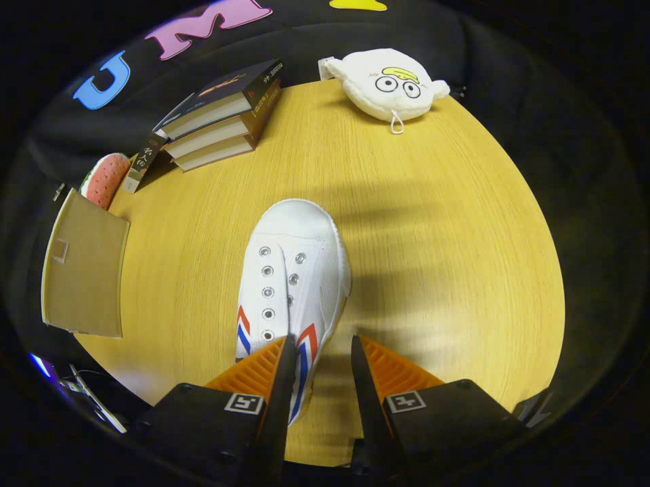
**Question:** Say how much deeper the yellow wood-grain tabletop near <442, 223> sits than the spot at <278, 346>.
A. 0.629 m
B. 0.319 m
C. 0.082 m
D. 0.162 m
**Answer:** C

**Question:** is the spot at <457, 233> closer than 0.4 m to the camera
A. Yes
B. No
**Answer:** A

**Question:** Going by depth from the camera, is the spot at <205, 178> the nearer one relative to the spot at <352, 153>?
A. Yes
B. No
**Answer:** B

**Question:** How far from the camera would you say the spot at <197, 158> is?
A. 0.561 m
B. 0.325 m
C. 0.188 m
**Answer:** B

**Question:** I'd like the distance from the camera to the spot at <480, 350>.
A. 0.216 m
B. 0.459 m
C. 0.149 m
D. 0.315 m
**Answer:** C

**Question:** Where along the depth axis is the spot at <326, 272>, counting from the camera?
A. 0.085 m
B. 0.163 m
**Answer:** B

